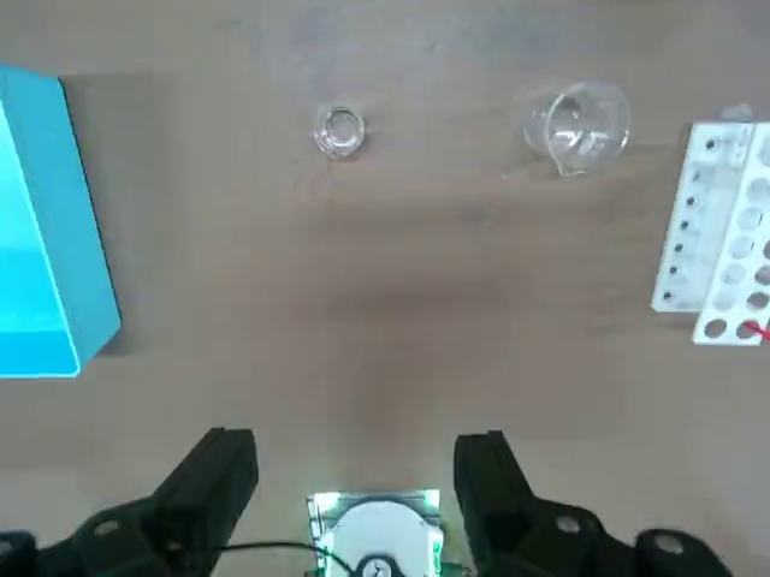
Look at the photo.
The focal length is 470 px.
Q: In the camera view, which way is the white test-tube rack near (722,239) from the graduated cylinder near (579,124): left or right?
A: right
Q: To get to the graduated cylinder near (579,124), what vertical direction in the photo does the white test-tube rack near (722,239) need to move in?
A: up
Q: Does the graduated cylinder near (579,124) measure under 20 centimeters across? Answer yes or no.
A: yes
